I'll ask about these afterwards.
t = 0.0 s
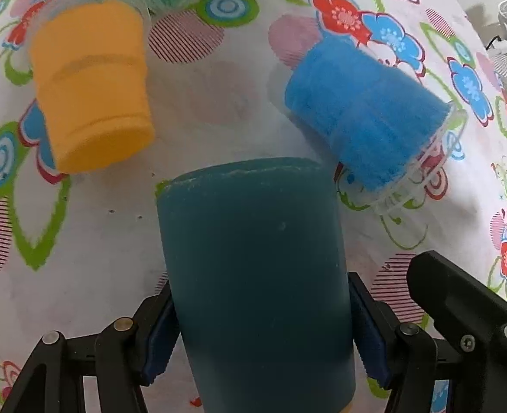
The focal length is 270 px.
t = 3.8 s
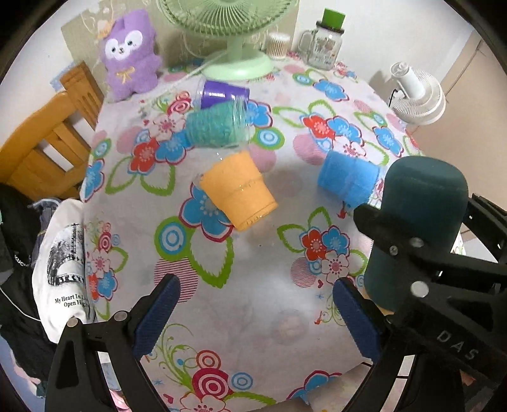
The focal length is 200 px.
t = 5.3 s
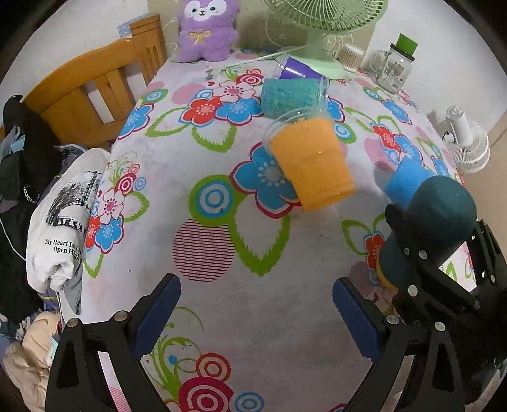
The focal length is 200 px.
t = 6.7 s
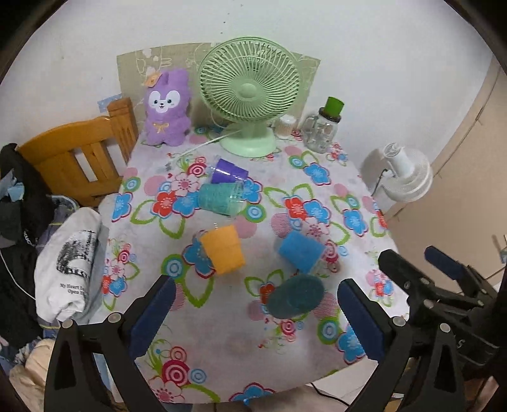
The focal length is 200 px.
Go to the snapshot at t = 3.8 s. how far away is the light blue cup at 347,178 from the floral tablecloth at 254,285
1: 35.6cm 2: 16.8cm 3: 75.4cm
2
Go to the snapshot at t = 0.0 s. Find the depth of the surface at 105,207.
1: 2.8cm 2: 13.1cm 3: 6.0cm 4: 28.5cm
2
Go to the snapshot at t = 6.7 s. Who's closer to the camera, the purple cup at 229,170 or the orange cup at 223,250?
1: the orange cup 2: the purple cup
1
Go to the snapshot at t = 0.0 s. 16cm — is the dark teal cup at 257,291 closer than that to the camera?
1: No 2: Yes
2
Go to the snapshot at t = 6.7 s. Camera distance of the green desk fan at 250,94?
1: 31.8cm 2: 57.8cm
1
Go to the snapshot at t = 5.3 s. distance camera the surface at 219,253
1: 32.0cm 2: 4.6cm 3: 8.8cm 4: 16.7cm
4
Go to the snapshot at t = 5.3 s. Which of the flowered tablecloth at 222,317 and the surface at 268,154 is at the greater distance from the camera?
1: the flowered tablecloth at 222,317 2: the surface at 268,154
2
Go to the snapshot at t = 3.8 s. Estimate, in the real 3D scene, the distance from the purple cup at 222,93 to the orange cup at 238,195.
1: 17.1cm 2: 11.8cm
1
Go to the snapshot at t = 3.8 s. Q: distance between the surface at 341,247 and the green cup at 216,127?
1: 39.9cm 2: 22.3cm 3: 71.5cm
2
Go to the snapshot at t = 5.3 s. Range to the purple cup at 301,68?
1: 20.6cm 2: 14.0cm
1
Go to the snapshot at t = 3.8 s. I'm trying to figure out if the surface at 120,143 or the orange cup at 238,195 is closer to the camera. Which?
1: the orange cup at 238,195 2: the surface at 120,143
1
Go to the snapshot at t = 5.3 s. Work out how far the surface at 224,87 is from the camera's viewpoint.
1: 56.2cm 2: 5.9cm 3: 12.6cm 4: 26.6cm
4
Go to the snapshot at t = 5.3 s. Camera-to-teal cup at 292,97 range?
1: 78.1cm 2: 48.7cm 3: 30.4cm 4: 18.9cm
4
